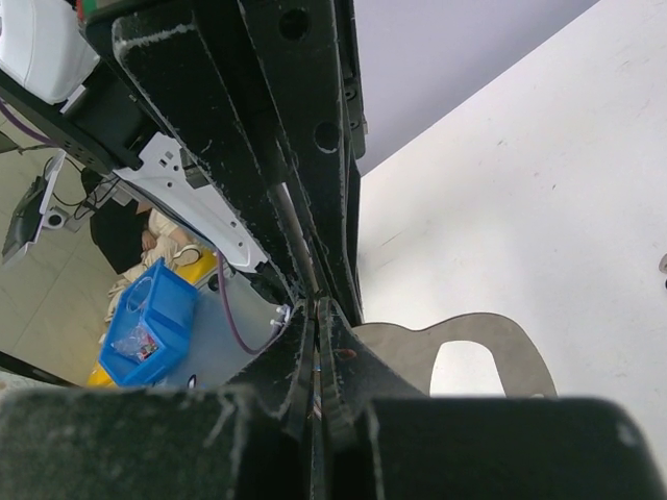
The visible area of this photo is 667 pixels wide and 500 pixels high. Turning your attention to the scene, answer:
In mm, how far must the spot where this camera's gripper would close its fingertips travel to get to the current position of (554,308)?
341

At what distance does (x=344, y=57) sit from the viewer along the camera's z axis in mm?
153

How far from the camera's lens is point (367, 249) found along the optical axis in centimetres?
67.4

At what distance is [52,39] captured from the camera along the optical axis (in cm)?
30.6

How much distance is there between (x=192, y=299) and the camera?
999 mm

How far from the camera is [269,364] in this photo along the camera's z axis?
9.0 centimetres

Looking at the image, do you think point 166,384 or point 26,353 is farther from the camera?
point 26,353

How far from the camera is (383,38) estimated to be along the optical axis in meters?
0.706

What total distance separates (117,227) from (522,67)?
2972 mm

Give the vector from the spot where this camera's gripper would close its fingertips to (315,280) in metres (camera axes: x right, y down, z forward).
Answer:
(-0.001, -0.009, 0.004)

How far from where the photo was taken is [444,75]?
29.25 inches

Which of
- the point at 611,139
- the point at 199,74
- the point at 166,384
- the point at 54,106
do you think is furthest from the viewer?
the point at 166,384

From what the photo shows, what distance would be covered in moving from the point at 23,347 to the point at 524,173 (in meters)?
2.726

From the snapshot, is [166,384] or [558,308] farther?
[166,384]

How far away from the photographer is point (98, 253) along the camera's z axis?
9.923ft

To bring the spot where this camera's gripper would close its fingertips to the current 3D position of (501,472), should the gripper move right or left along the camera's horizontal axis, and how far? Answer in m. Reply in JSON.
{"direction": "right", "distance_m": 0.016}

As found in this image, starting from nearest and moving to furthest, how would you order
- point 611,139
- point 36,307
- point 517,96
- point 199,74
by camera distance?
1. point 199,74
2. point 611,139
3. point 517,96
4. point 36,307

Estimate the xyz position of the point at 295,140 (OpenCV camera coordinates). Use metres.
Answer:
(-0.011, -0.033, 0.133)

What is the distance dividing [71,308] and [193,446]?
3123 millimetres

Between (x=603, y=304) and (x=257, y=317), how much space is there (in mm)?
535

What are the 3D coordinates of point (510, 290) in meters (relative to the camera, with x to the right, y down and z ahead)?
(0.179, 0.041, 0.461)

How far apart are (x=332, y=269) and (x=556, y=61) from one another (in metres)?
0.634

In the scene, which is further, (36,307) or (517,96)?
(36,307)

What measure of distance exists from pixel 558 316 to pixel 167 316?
0.730 metres

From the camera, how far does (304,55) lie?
118 millimetres

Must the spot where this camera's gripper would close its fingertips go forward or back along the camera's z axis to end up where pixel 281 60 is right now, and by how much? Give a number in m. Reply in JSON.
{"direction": "back", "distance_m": 0.032}

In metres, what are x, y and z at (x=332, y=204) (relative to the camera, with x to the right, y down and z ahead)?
(0.000, -0.014, 0.144)
